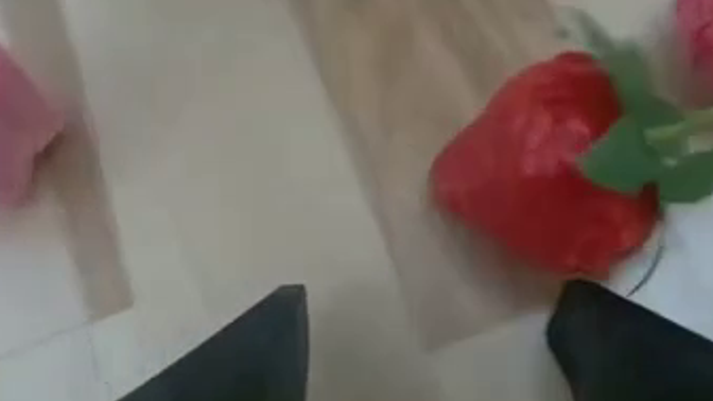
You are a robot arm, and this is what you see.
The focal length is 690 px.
Find: distance between gripper tips and the green stalk @ <667, 138>.
The distance from the fingertips to the green stalk @ <667, 138> is 4.2 cm.
